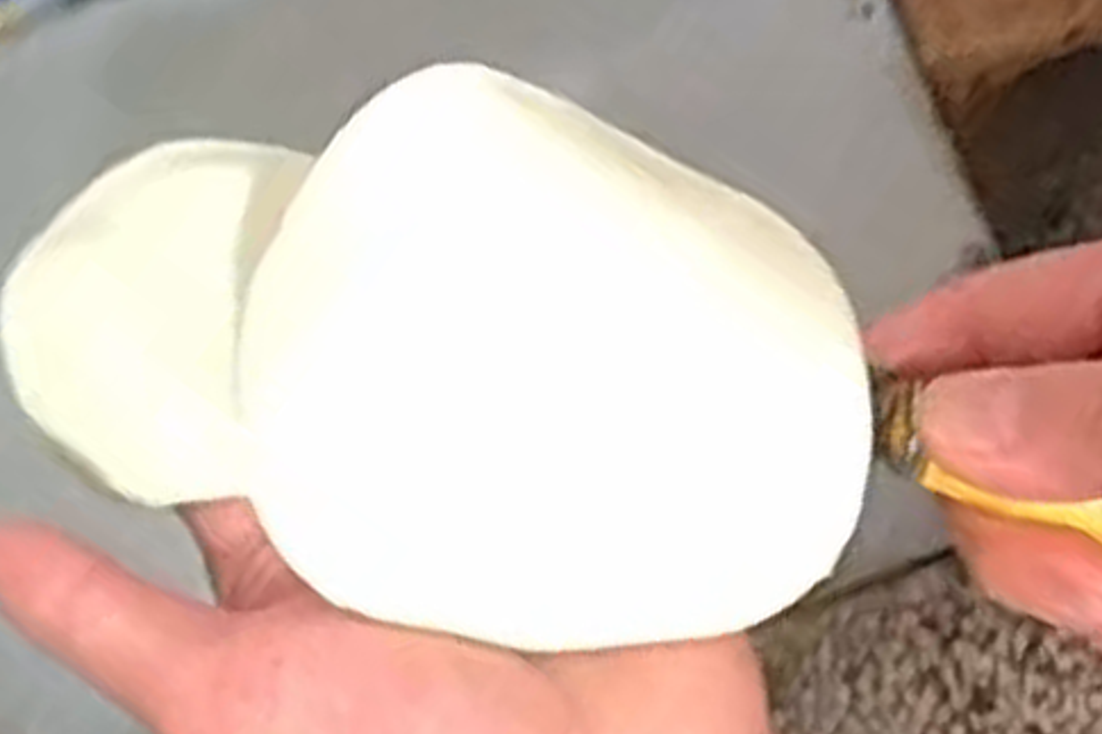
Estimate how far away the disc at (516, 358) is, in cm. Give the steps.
Opposite edges: (237, 366), (868, 366)
Physical span ≈ 11.1 cm
Apparent span = 868 - 237 = 631 px
Focal length ≈ 1770 px
Depth = focal length * physical span / apparent span = 1770 * 11.1 / 631 = 31.1 cm
